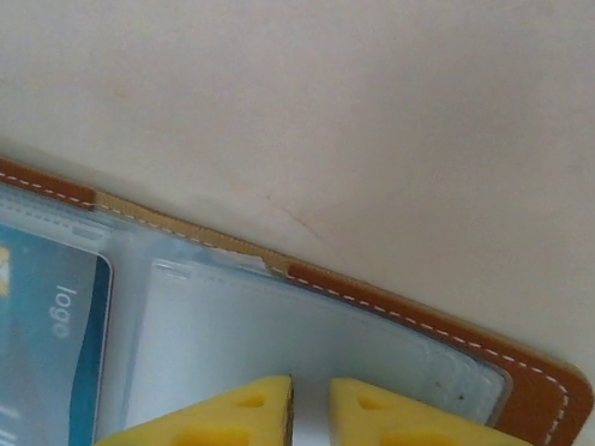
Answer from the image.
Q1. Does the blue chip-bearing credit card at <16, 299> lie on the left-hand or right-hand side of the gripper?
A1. Left

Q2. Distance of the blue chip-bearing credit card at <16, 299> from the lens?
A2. Roughly 98 mm

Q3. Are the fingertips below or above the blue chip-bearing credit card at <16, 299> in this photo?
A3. Below

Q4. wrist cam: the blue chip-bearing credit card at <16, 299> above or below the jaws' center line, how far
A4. 15 mm up

